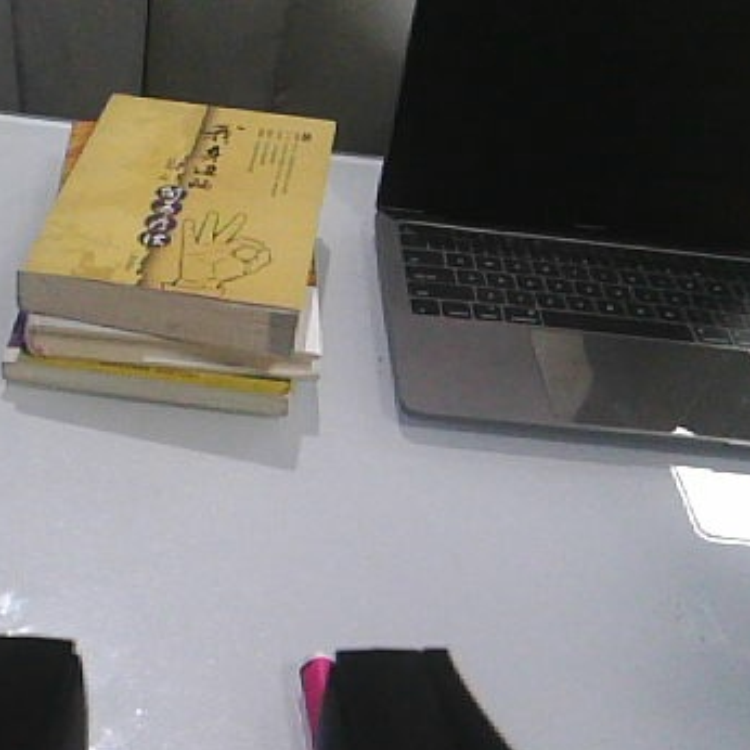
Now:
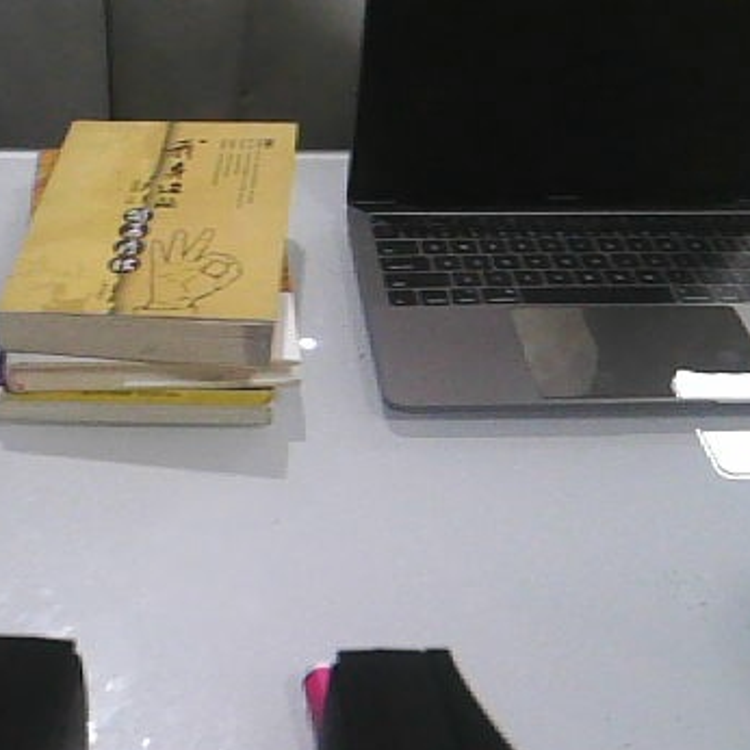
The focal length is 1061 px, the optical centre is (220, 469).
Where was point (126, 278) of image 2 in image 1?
[156, 253]
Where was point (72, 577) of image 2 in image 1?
[74, 546]
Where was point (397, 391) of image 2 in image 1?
[413, 397]
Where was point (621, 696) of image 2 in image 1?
[614, 720]
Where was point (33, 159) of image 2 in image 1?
[67, 129]
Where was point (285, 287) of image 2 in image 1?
[311, 281]
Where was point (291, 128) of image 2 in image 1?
[329, 126]
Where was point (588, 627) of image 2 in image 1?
[586, 649]
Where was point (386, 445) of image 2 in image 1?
[398, 449]
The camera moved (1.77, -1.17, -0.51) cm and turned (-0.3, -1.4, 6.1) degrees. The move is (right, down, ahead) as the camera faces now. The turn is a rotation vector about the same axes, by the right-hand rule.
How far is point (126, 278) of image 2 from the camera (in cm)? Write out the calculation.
Same point in image 1: (156, 253)
Lens distortion: small
Without the rotation = (156, 253) rotated by (0.3, 1.4, -6.1) degrees = (159, 254)
Disparity in x = 159 - 126 = 33 px
Pixels from centre = 159 - 220 = -61 px
Depth = (focal length × move right - pixels from centre × move ahead) / disparity = (1061 × 1.77 - (-61) × (-0.51)) / 33 = (1877.97 - 31.11) / 33 = 1846.86 / 33 = 56.0 cm
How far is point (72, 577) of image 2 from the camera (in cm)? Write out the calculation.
Same point in image 1: (74, 546)
Lens distortion: small
Without the rotation = (74, 546) rotated by (0.3, 1.4, -6.1) degrees = (109, 554)
Disparity in x = 109 - 72 = 37 px
Pixels from centre = 109 - 220 = -111 px
Depth = (focal length × move right - pixels from centre × move ahead) / disparity = (1061 × 1.77 - (-111) × (-0.51)) / 37 = (1877.97 - 56.61) / 37 = 1821.36 / 37 = 49.2 cm
